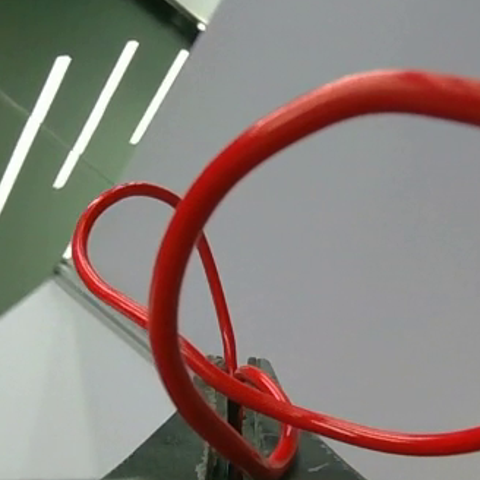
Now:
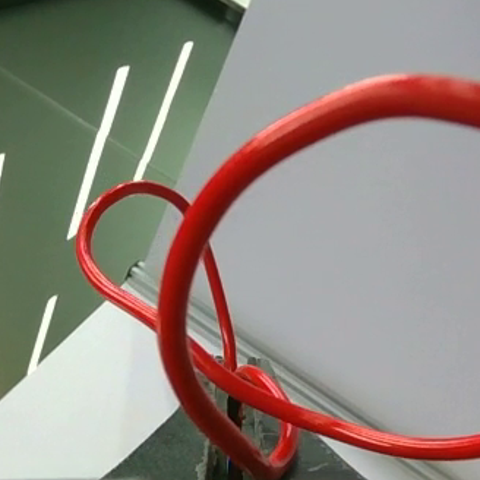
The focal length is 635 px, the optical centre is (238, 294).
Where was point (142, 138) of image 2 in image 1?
[75, 129]
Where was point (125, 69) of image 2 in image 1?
[65, 59]
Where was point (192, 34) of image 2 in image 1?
[137, 33]
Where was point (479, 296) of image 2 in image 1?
[396, 329]
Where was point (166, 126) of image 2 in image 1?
[102, 123]
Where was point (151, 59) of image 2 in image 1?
[93, 52]
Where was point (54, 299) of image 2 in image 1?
out of view
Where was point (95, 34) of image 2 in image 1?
[39, 19]
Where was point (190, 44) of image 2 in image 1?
[135, 43]
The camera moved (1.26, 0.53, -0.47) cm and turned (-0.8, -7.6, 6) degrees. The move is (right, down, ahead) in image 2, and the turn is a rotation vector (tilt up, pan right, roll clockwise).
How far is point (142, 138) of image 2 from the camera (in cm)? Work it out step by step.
Match in image 1: (75, 129)
Lens distortion: small
Corrected for the turn = (75, 129) rotated by (0.8, 7.6, -6) degrees = (146, 137)
Parallax in x = 146 - 142 = 4 px, too small to triangulate
Depth ~ 180.0 cm
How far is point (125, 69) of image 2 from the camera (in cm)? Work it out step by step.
Match in image 1: (65, 59)
Lens distortion: small
Corrected for the turn = (65, 59) rotated by (0.8, 7.6, -6) degrees = (129, 70)
Parallax in x = 129 - 125 = 4 px, too small to triangulate
Depth ~ 203.6 cm
